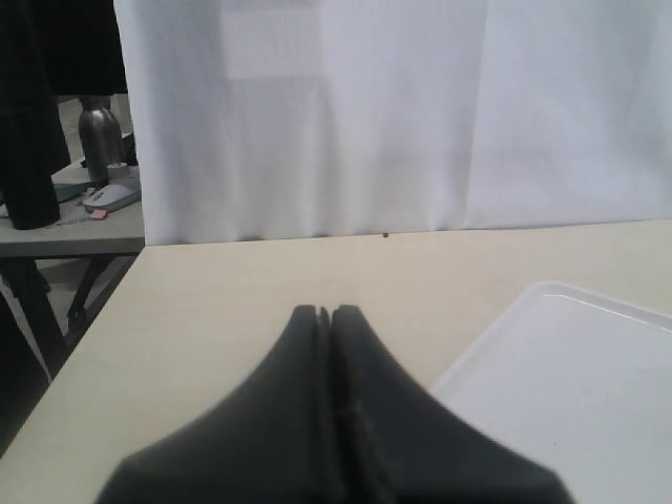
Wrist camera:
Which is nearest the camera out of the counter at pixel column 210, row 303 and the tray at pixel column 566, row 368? the tray
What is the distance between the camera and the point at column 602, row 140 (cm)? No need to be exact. 66 centimetres
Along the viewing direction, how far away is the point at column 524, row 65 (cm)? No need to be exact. 61 centimetres
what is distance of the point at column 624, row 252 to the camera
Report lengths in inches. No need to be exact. 24 inches
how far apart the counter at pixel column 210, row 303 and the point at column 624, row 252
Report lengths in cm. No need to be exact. 48 centimetres
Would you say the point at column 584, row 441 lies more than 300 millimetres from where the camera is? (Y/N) Y
